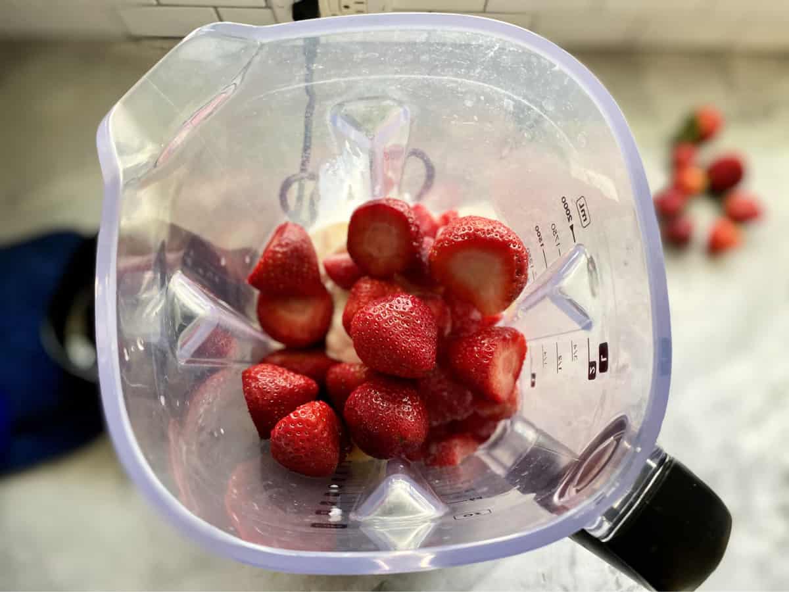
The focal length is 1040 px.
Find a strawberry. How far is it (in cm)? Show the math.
Pixel: (480, 263)
Edge pixels: (441, 232), (519, 293)
Size in the image = √((519 − 441)² + (293 − 232)²) = 99 px
Real size ≈ 3.6 cm
Depth = focal length × real size / size in the image = 1040 × 3.6 / 99 = 37.8 cm
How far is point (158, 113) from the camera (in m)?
0.364
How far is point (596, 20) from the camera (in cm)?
50.6
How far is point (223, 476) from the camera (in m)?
0.366
